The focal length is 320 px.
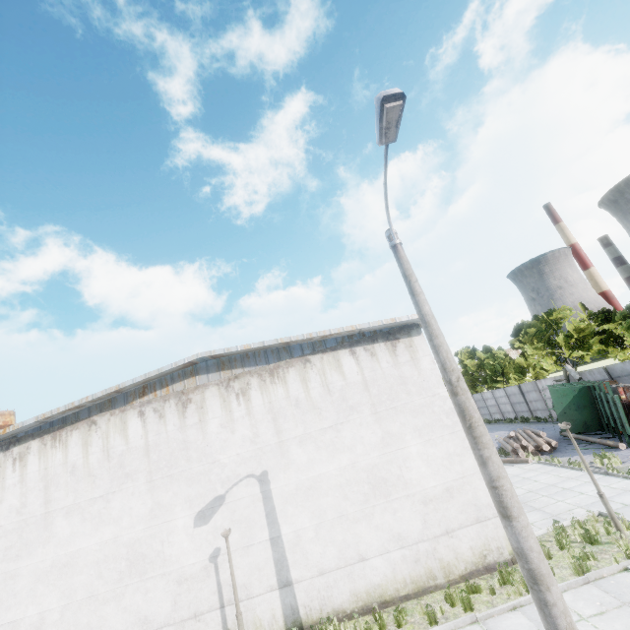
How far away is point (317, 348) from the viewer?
39.2 feet

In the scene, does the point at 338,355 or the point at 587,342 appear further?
the point at 587,342

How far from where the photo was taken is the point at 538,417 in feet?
102

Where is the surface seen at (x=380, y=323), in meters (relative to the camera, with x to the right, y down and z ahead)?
(2.40, 0.31, 11.56)

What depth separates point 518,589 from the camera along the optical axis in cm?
815

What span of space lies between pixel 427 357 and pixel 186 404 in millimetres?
8999

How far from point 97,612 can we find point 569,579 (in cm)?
1340

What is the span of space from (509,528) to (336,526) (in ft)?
20.7

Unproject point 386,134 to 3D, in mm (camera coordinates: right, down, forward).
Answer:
(1317, -3333, 5812)

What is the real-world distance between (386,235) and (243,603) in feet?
37.2

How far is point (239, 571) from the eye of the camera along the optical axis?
9.71 meters

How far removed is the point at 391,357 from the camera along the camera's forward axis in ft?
38.5

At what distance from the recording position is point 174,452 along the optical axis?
430 inches

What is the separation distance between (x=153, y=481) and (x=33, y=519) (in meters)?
3.98

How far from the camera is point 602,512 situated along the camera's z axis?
35.0 feet

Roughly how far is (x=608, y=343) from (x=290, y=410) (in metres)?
33.7

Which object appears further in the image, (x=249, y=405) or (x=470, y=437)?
(x=249, y=405)

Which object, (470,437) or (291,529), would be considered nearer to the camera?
(470,437)

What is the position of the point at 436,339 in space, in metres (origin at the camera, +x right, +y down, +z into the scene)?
(2.41, 0.48, 6.23)

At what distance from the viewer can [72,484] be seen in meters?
10.7

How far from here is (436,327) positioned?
6.32m

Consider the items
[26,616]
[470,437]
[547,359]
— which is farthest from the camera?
[547,359]

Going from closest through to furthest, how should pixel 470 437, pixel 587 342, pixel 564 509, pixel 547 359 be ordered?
pixel 470 437 → pixel 564 509 → pixel 587 342 → pixel 547 359
